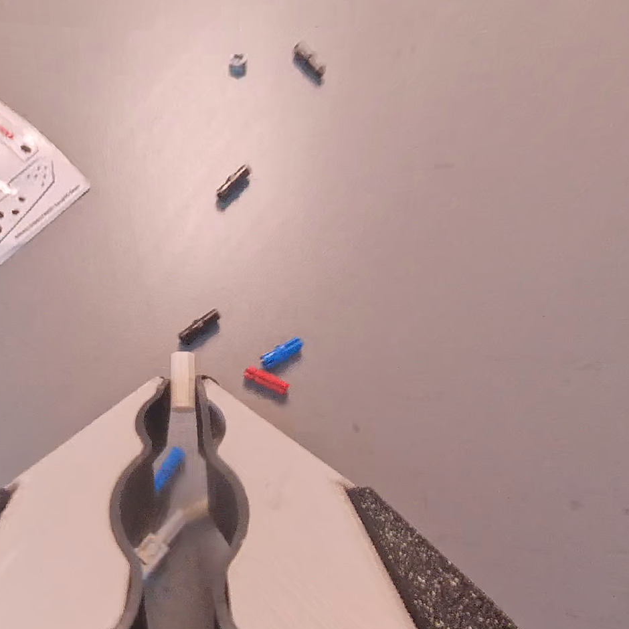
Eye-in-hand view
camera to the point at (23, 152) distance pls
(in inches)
8.1 inches
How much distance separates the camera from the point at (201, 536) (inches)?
6.1 inches
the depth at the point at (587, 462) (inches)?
7.5 inches
